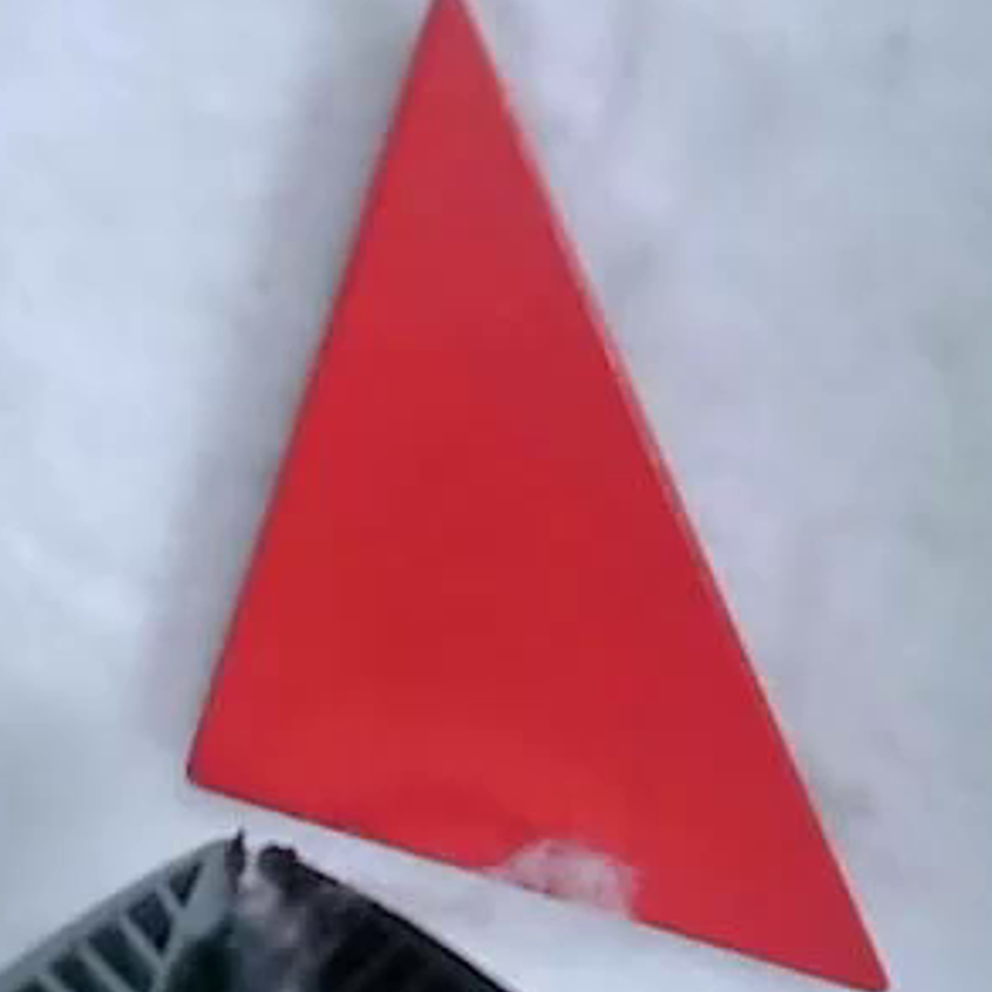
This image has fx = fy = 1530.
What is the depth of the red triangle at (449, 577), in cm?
13.5
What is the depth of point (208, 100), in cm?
12.1
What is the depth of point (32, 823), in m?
0.147
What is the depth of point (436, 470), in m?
0.130
